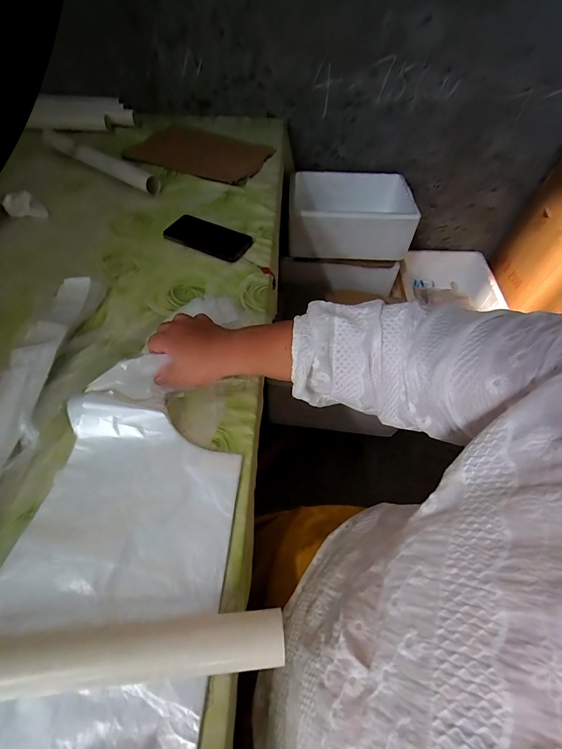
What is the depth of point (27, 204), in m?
0.617
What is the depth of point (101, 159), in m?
0.694
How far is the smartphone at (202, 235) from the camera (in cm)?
60.9
